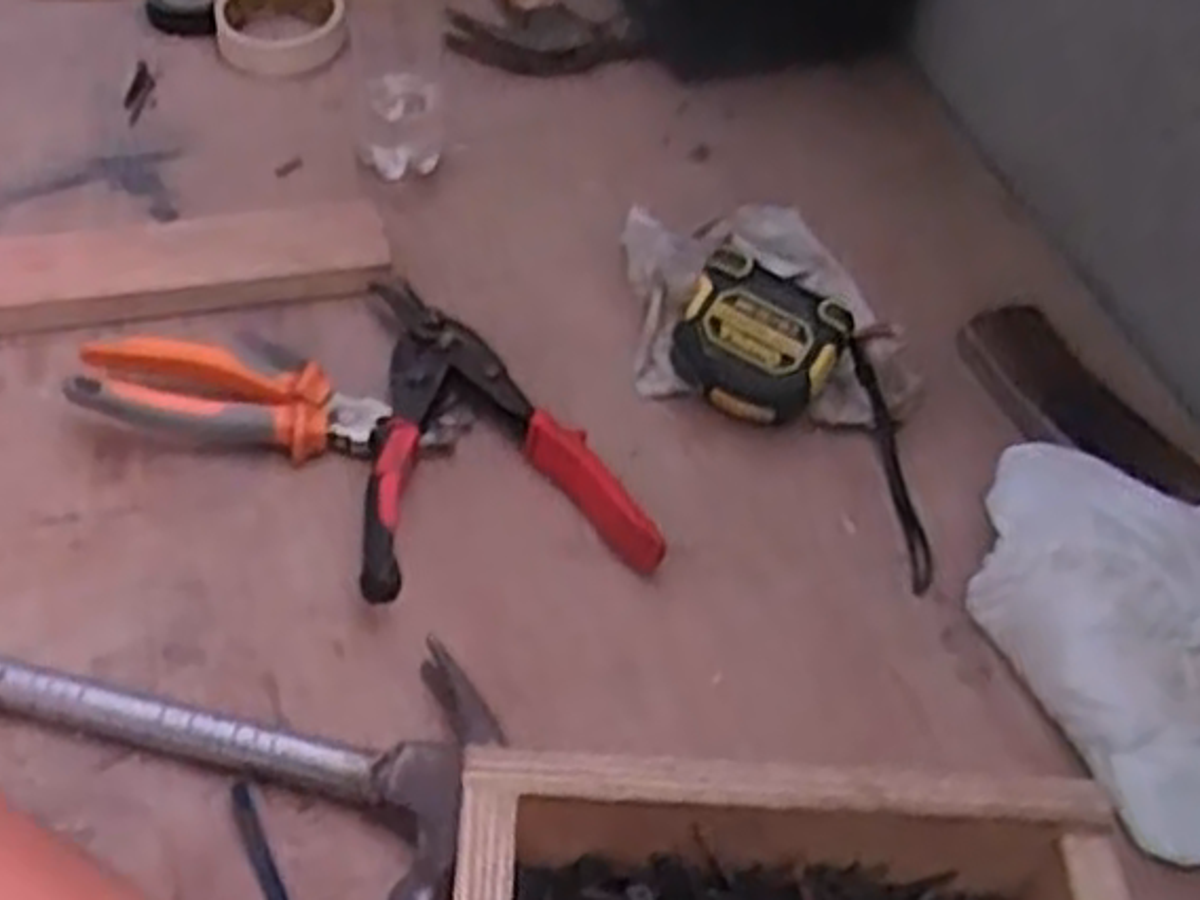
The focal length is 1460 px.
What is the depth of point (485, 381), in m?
0.719
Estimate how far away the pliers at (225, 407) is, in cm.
74.3
